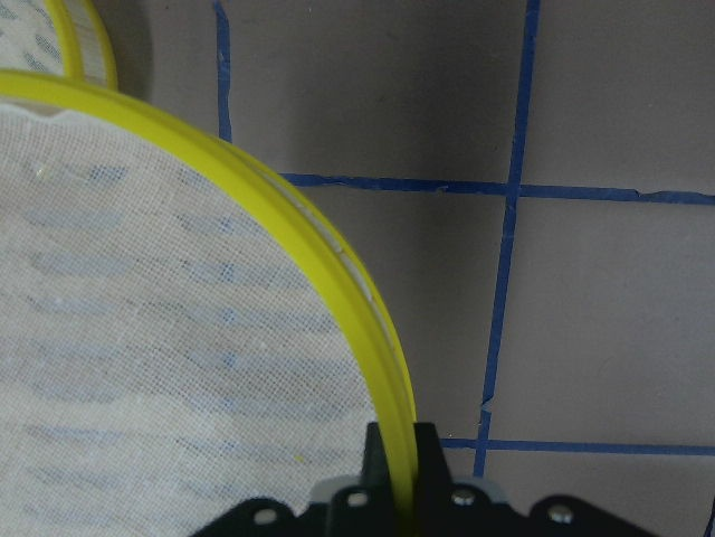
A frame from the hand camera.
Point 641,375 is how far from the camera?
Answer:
about 47.1 cm
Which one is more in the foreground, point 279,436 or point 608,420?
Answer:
point 279,436
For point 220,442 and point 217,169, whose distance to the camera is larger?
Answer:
point 220,442
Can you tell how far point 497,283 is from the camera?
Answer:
about 45.0 cm
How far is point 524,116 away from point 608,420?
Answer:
about 28.8 cm
